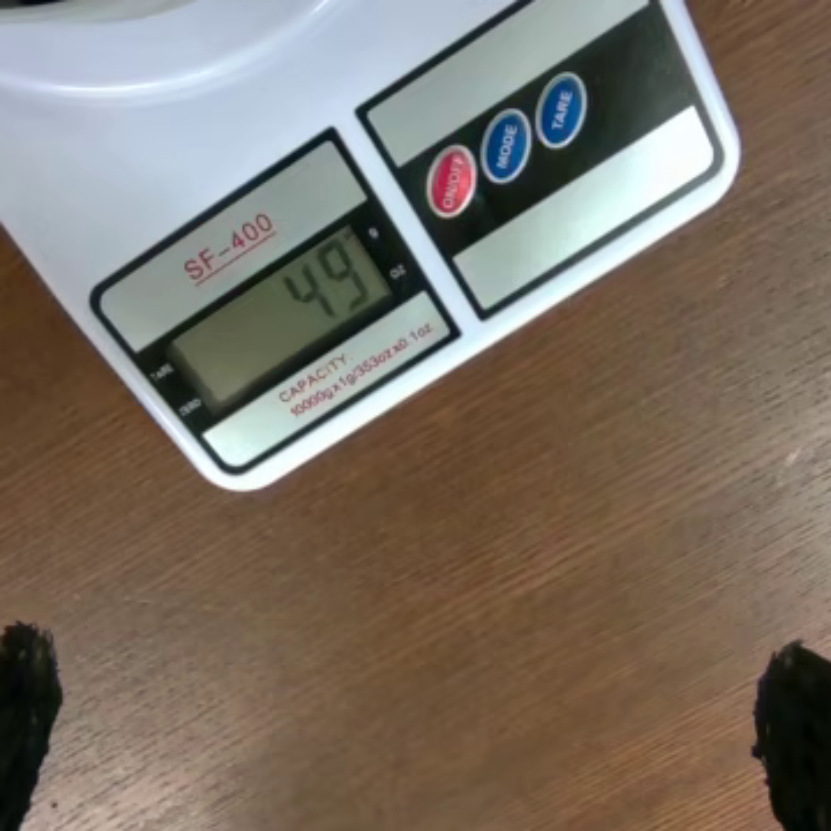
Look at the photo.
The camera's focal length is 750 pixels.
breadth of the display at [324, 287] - 0.7 in
